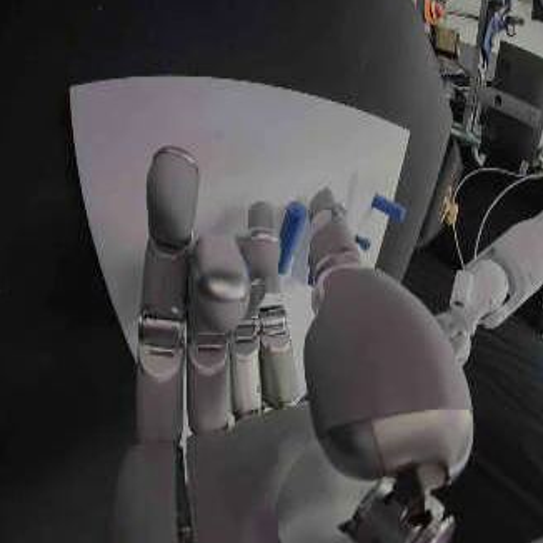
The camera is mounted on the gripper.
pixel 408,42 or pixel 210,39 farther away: pixel 408,42
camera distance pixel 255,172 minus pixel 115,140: 0.058 m
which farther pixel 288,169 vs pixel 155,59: pixel 288,169
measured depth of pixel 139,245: 0.112 m
